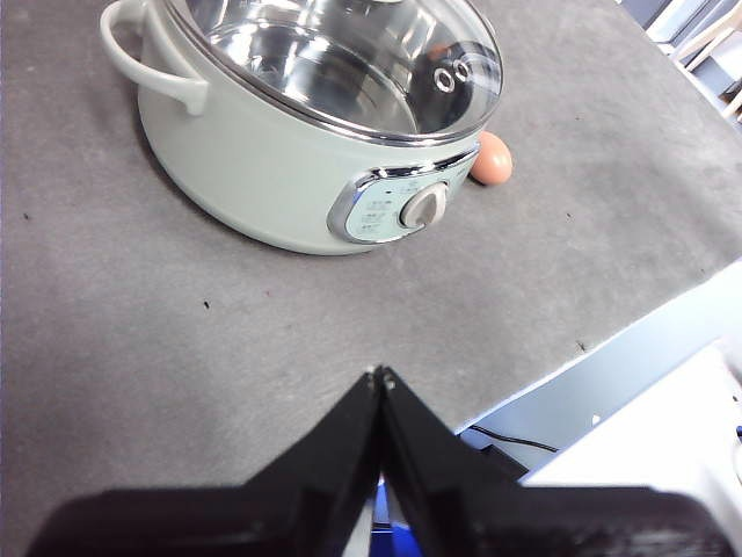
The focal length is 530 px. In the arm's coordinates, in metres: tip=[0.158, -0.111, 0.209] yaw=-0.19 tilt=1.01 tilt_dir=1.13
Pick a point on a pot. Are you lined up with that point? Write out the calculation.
Pot: at (268, 152)
Where the gripper would land if lowered vertically: (245, 531)
Error right in the picture ≈ -0.029 m, after correcting for the viewing angle (in raw pixels, the point is right of the landing spot)
Error up in the picture ≈ 0.180 m
Picture right, in the arm's axes = (cos(yaw), sin(yaw)) = (cos(-0.19), sin(-0.19)) = (0.982, -0.189)
Picture up, in the arm's axes = (-sin(yaw), cos(yaw)) = (0.189, 0.982)
Move = error right · picture right + error up · picture up = -0.029 · (0.982, -0.189) + 0.180 · (0.189, 0.982) = (0.006, 0.182) m
Target = tip + move = (0.158, -0.111) + (0.006, 0.182) = (0.164, 0.071) m
Distance to move = √(0.006² + 0.182²) = 0.182 m
Lined up (within 0.02 m)? 0.182 ≥ 0.02, so no
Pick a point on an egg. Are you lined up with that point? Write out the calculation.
Egg: at (493, 158)
Where the gripper would land if lowered vertically: (245, 531)
Error right in the picture ≈ 0.190 m
Error up in the picture ≈ 0.341 m
Picture right, in the arm's axes = (cos(yaw), sin(yaw)) = (cos(-0.19), sin(-0.19)) = (0.982, -0.189)
Picture up, in the arm's axes = (-sin(yaw), cos(yaw)) = (0.189, 0.982)
Move = error right · picture right + error up · picture up = 0.190 · (0.982, -0.189) + 0.341 · (0.189, 0.982) = (0.251, 0.299) m
Target = tip + move = (0.158, -0.111) + (0.251, 0.299) = (0.409, 0.188) m
Distance to move = √(0.251² + 0.299²) = 0.390 m
Lined up (within 0.02 m)? 0.390 ≥ 0.02, so no
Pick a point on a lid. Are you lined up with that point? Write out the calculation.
Lid: at (349, 59)
Where the gripper would land if lowered vertically: (245, 531)
Error right in the picture ≈ 0.030 m
Error up in the picture ≈ 0.370 m
Picture right, in the arm's axes = (cos(yaw), sin(yaw)) = (cos(-0.19), sin(-0.19)) = (0.982, -0.189)
Picture up, in the arm's axes = (-sin(yaw), cos(yaw)) = (0.189, 0.982)
Move = error right · picture right + error up · picture up = 0.030 · (0.982, -0.189) + 0.370 · (0.189, 0.982) = (0.099, 0.358) m
Target = tip + move = (0.158, -0.111) + (0.099, 0.358) = (0.257, 0.247) m
Distance to move = √(0.099² + 0.358²) = 0.371 m
Lined up (within 0.02 m)? 0.371 ≥ 0.02, so no
